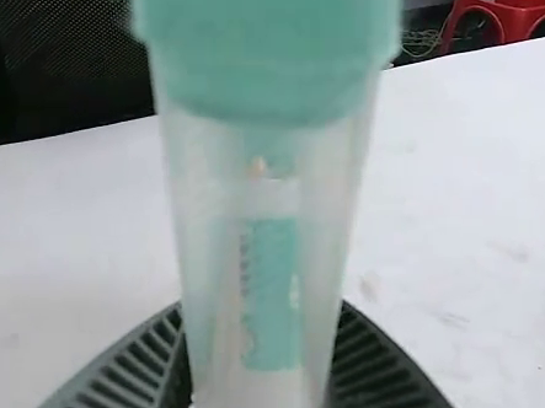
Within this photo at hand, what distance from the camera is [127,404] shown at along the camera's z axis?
0.312ft

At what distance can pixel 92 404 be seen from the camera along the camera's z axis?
0.094m

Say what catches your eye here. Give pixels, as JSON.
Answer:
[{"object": "pouch", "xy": [271, 184]}]

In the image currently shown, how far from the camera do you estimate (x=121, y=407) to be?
9.4 cm

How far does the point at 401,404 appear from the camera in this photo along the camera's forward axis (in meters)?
0.096

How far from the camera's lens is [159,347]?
0.110 meters

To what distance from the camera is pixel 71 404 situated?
94 millimetres

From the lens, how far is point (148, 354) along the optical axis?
4.21 inches
